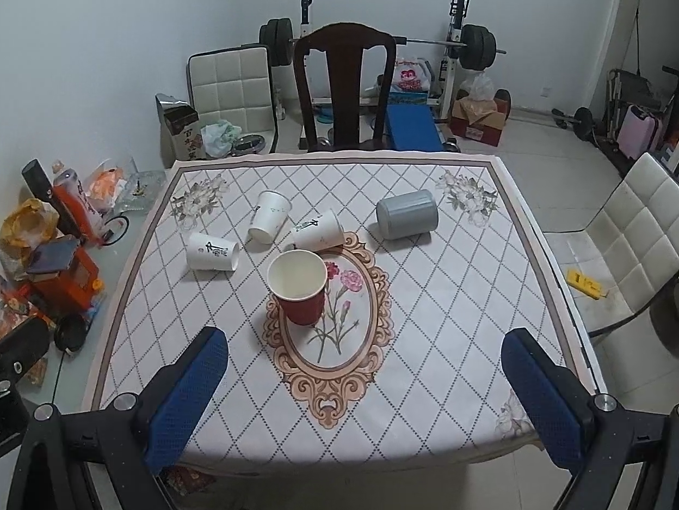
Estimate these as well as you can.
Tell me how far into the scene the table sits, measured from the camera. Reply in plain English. Roughly 749 millimeters.
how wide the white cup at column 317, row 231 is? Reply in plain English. That'd be about 61 millimeters.
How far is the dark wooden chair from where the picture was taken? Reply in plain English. 1291 millimeters from the camera.
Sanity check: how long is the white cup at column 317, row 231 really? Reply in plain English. Roughly 94 millimeters at its longest.
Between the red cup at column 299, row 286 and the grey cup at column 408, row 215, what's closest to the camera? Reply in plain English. The red cup is closer.
